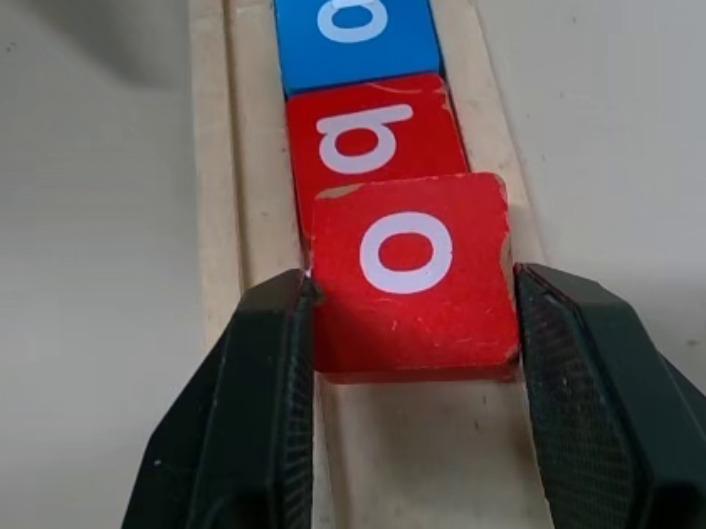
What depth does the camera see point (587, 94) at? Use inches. 5.2
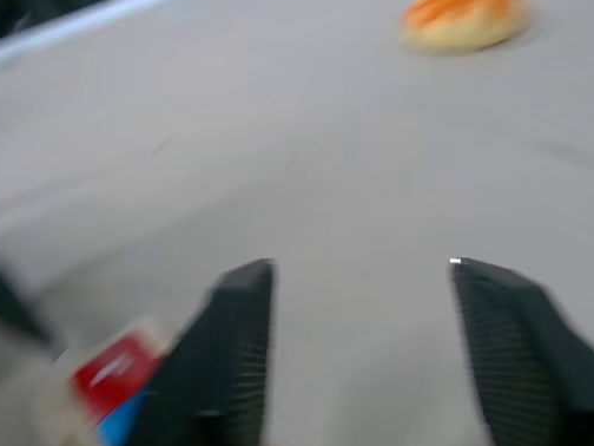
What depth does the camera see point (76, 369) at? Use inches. 8.0
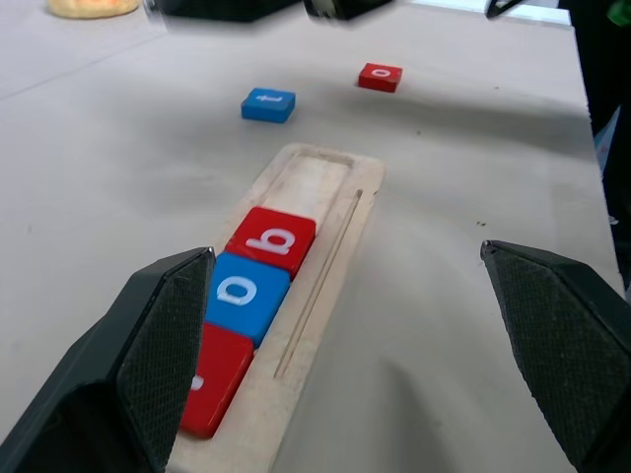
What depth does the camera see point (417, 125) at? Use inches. 10.4
